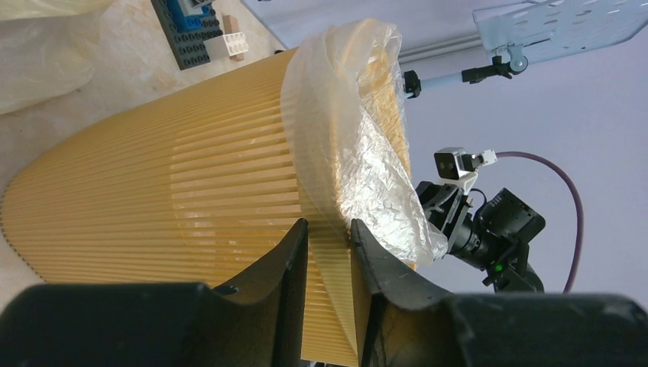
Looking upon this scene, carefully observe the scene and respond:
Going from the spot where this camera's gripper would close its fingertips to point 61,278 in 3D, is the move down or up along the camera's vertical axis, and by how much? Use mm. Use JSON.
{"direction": "down", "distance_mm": 58}

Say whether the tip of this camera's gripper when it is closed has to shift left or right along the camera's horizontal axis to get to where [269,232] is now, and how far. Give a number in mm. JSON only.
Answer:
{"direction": "left", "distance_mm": 31}

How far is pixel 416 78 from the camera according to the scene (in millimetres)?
688

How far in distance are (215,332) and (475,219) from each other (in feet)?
1.581

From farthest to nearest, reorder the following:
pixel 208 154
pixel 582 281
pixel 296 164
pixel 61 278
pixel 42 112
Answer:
pixel 582 281 > pixel 42 112 > pixel 61 278 > pixel 208 154 > pixel 296 164

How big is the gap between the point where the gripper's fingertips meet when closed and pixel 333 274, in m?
0.026

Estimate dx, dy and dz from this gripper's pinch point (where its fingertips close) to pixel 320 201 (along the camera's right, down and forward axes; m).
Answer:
(-0.004, -0.011, 0.001)

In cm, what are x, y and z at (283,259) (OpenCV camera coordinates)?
(-1.4, 2.2, 9.7)

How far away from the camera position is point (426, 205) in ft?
1.389

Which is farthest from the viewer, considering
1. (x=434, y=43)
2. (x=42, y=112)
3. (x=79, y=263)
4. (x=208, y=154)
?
(x=434, y=43)

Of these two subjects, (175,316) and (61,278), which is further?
(61,278)

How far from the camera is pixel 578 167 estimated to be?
0.762 metres

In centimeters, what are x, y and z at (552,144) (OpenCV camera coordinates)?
(53.6, -9.3, 78.7)

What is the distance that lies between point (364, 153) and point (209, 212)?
8.9 centimetres

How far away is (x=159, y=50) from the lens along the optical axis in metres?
0.444

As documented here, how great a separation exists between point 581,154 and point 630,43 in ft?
0.878

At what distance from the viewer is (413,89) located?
68.6cm

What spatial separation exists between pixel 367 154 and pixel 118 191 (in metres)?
0.157

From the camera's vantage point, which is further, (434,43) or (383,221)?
(434,43)

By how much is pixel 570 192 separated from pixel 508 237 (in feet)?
1.464

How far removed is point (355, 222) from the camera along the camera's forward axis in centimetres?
14.0

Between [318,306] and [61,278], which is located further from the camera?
[61,278]

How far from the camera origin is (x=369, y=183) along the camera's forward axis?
159 millimetres

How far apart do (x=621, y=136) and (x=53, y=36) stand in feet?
3.285

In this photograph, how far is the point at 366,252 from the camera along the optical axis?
10.4 centimetres

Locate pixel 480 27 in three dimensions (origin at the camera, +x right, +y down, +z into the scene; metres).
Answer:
(0.243, -0.250, 0.526)

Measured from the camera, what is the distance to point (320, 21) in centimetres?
79.3
